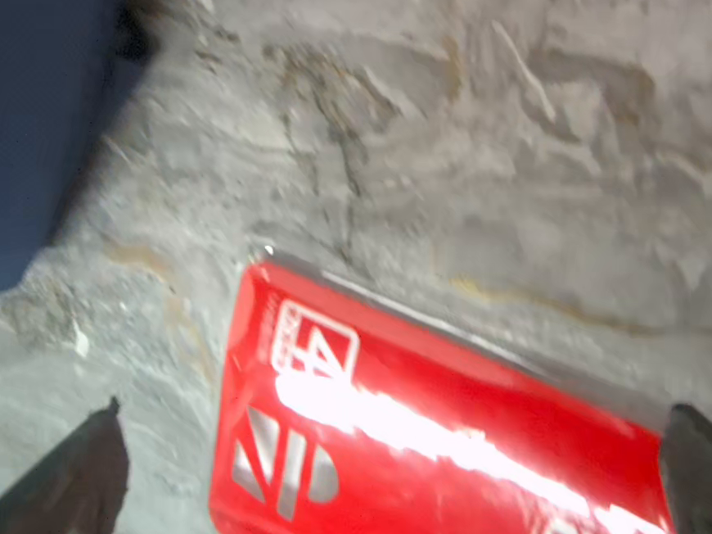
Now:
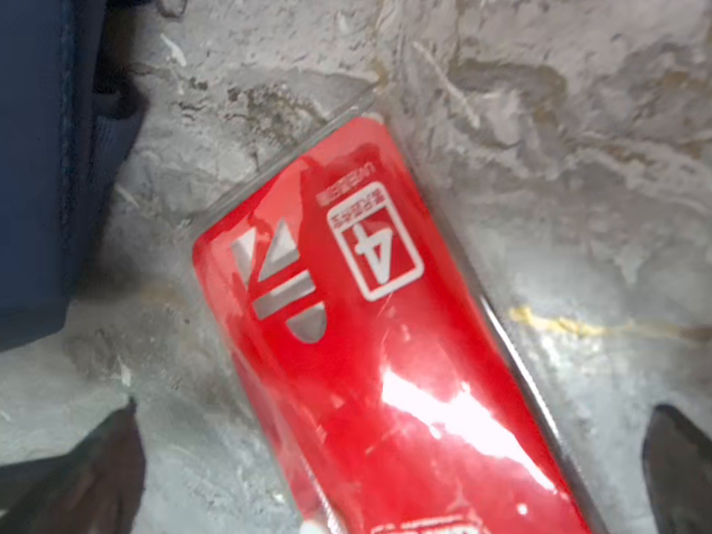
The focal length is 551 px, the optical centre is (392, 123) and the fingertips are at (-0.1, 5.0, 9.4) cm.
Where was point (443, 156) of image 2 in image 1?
[509, 144]
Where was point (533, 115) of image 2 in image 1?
[614, 113]
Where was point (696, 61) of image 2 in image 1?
out of view
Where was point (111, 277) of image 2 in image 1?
[79, 234]
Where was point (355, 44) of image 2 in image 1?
[425, 16]
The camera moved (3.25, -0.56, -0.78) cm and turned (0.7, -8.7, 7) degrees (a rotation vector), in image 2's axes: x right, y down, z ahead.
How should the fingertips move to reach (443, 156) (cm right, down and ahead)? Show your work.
Same point in image 1: (509, 144)
Lens distortion: small
Without the rotation = (509, 144) rotated by (-0.7, 8.7, -7) degrees = (602, 132)
Parallax in x = 602 - 443 = 159 px
Pixels from centre = 602 - 392 = 210 px
Depth = (focal length * move right - pixels from centre * move ahead) / parallax = (551 * 3.25 - 210 * (-0.78)) / 159 = (1790.75 - (-163.8)) / 159 = 1954.55 / 159 = 12.3 cm
Right of the camera = (x - centre x) * depth / focal length = (443 - 392) * 12.3 / 551 = 1.1 cm
Down from the camera = (y - centre y) * depth / focal length = (156 - 123) * 12.3 / 551 = 0.7 cm
Offset = (right, down, depth) - fingertips = (1.1, 0.7, 12.3) - (-0.1, 5.0, 9.4) = (1.2, -4.3, 2.9) cm
Would the fingertips close on that exact spot? no
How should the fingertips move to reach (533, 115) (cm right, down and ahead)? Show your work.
Same point in image 1: (614, 113)
Lens distortion: small
Without the rotation = (614, 113) rotated by (-0.7, 8.7, -7) degrees = (715, 85)
Parallax in x = 715 - 533 = 182 px
Pixels from centre = 715 - 392 = 323 px
Depth = (focal length * move right - pixels from centre * move ahead) / parallax = (551 * 3.25 - 323 * (-0.78)) / 182 = (1790.75 - (-251.94)) / 182 = 2042.69 / 182 = 11.2 cm
Right of the camera = (x - centre x) * depth / focal length = (533 - 392) * 11.2 / 551 = 2.9 cm
Down from the camera = (y - centre y) * depth / focal length = (115 - 123) * 11.2 / 551 = -0.2 cm
Offset = (right, down, depth) - fingertips = (2.9, -0.2, 11.2) - (-0.1, 5.0, 9.4) = (3.0, -5.2, 1.8) cm
Would the fingertips close on that exact spot? no
